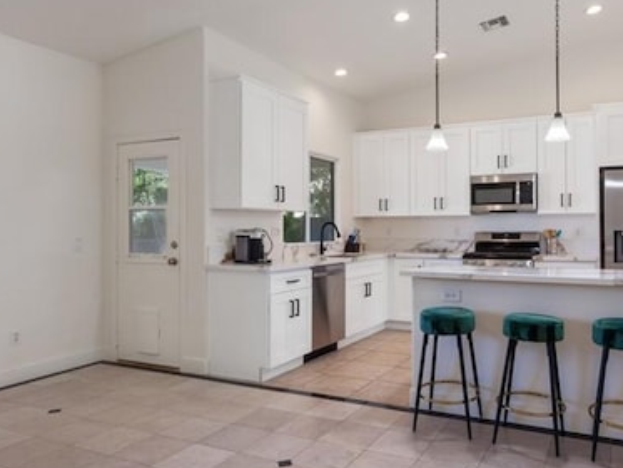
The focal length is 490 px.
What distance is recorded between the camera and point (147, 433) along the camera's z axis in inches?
131

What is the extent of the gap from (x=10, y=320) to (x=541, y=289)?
4.25 meters

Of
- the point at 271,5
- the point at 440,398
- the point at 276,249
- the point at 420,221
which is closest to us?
the point at 440,398

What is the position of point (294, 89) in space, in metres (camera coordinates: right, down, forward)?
(-0.15, -1.64, 5.61)

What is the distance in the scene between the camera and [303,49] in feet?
16.7

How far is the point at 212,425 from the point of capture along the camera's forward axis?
11.2ft

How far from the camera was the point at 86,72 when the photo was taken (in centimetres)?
501

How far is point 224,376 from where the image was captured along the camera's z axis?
4435 mm

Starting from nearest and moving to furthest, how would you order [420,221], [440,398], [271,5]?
[440,398], [271,5], [420,221]

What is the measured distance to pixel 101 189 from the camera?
5158 millimetres

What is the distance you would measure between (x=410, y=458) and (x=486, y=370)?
87 centimetres

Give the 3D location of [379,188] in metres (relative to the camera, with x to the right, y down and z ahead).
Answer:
(0.93, -0.61, 6.39)

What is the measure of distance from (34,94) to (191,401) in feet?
9.73

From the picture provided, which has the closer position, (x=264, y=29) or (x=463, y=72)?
(x=264, y=29)

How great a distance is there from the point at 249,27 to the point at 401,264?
317cm

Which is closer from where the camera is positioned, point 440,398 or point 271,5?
point 440,398

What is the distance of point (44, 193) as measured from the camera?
4.70 meters

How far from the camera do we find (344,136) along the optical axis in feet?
21.3

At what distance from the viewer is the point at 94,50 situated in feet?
15.7

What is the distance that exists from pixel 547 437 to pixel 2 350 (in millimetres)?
4271

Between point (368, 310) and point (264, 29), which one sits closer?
point (264, 29)

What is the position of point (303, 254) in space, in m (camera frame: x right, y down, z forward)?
(-0.06, 0.24, 5.70)

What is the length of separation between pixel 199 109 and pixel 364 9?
1734 millimetres
